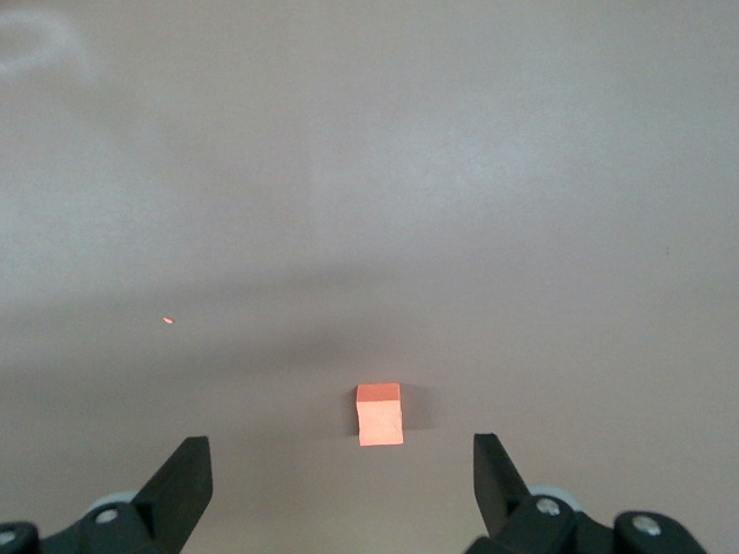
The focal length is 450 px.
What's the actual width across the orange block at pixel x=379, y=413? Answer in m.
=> Approx. 0.061 meters
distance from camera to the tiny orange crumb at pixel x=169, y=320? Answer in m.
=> Approx. 0.649 meters
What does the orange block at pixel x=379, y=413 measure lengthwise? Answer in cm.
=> Approx. 8.6 centimeters
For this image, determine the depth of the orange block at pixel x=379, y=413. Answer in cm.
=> Approx. 58.8 centimeters
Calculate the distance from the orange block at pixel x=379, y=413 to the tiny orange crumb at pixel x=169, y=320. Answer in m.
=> Approx. 0.333 meters
